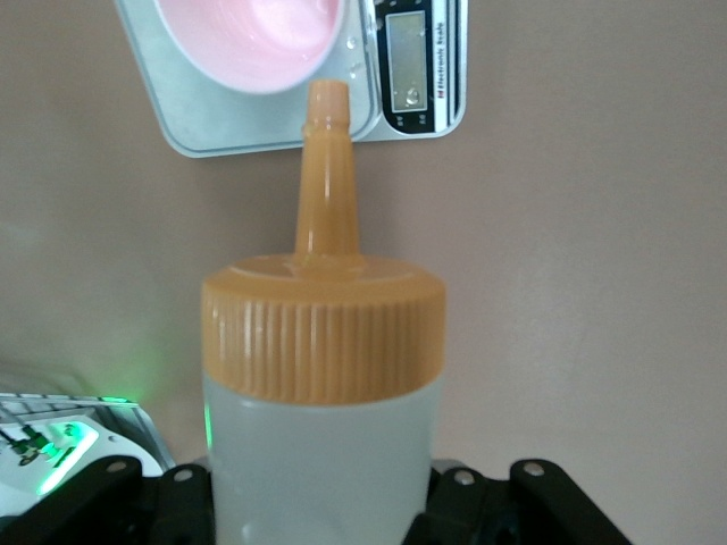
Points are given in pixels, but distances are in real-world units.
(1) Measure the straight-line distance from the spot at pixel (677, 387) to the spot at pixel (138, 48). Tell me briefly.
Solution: Close to 496 millimeters.
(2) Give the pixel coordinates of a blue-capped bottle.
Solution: This photo doesn't show any blue-capped bottle.
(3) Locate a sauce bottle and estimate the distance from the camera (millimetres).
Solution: (324, 433), 81 millimeters
